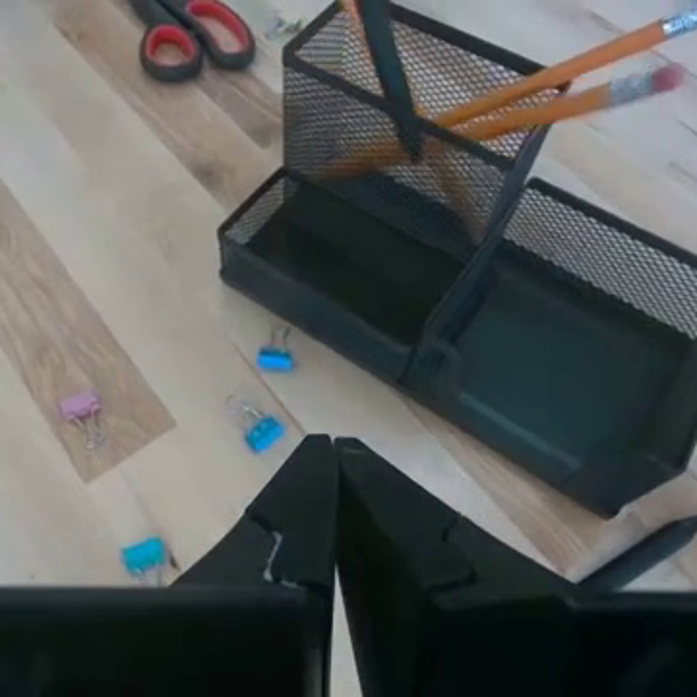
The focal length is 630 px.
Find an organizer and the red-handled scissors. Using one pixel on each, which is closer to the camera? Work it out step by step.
Organizer: pixel (539, 318), depth ≈ 30.3 cm
Red-handled scissors: pixel (169, 39), depth ≈ 40.1 cm
Depths: 30.3 < 40.1
Closer: organizer
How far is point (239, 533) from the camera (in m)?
0.069
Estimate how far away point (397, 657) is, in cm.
6.8
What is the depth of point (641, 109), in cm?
38.0
